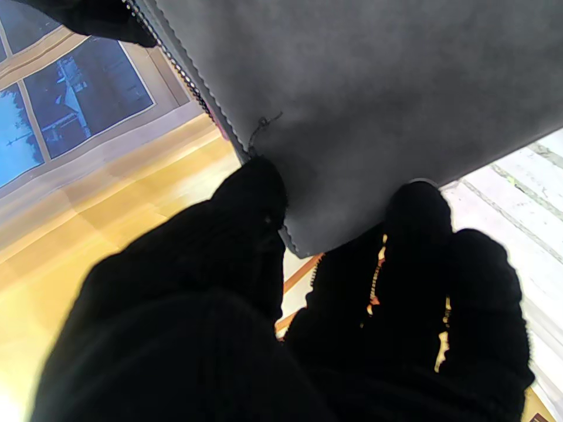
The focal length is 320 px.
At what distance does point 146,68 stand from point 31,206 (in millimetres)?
325

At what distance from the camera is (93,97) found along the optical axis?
620 mm

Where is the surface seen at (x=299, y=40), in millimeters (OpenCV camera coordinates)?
(7, -62, 117)

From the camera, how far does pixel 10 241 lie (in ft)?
1.825

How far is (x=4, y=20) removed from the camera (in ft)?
2.343

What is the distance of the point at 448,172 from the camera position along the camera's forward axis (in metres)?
0.130

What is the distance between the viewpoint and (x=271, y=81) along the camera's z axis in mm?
120

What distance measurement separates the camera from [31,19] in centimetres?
70.3

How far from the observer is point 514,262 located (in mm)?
310

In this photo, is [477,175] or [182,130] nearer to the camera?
[477,175]

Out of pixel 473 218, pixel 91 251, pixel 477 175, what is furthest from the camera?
pixel 91 251

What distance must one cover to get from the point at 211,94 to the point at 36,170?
627 millimetres

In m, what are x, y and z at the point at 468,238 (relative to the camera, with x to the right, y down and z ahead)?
(0.062, 0.009, 0.105)

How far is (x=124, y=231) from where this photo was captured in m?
0.525

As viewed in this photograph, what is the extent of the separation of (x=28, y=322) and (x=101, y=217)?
0.703 feet

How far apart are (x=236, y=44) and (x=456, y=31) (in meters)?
0.082

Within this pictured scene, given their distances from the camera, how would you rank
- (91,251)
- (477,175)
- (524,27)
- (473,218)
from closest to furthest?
(524,27)
(477,175)
(473,218)
(91,251)

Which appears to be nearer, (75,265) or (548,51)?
(548,51)

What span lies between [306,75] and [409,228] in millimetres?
67

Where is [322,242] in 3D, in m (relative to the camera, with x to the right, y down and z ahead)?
(0.016, 0.013, 0.129)

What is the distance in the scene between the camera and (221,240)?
0.078m

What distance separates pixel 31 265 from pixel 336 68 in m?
0.628

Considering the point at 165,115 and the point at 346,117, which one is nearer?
the point at 346,117
